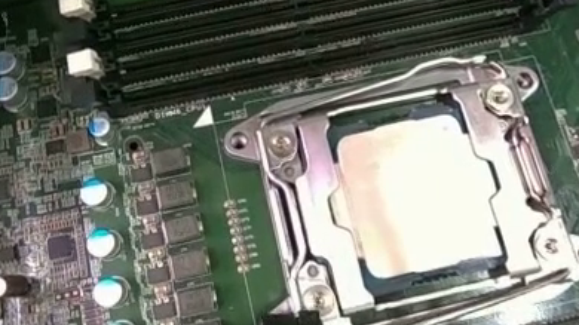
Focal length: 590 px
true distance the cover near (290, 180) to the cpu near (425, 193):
4 centimetres
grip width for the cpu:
5 centimetres
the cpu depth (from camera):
17 centimetres
